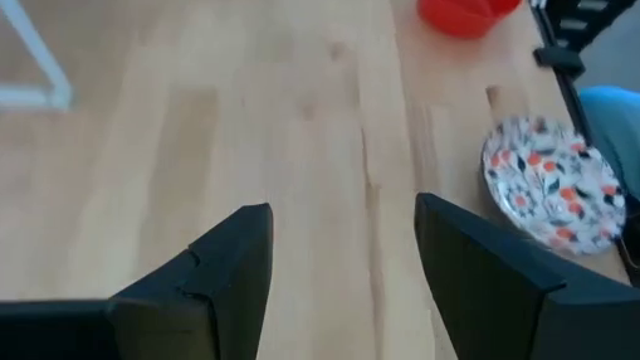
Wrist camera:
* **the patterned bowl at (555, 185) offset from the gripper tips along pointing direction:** 234 millimeters.
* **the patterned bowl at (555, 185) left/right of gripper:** Right.
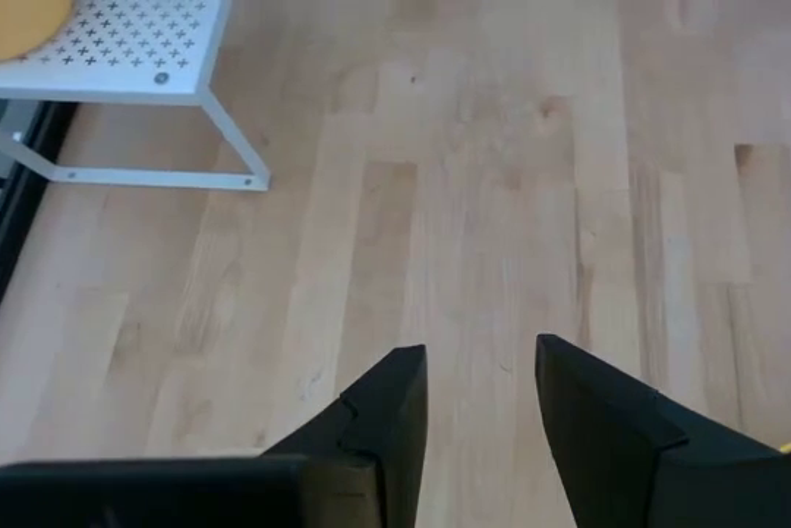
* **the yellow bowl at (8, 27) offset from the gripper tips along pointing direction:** 225 millimeters.
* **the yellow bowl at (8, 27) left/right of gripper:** Left.
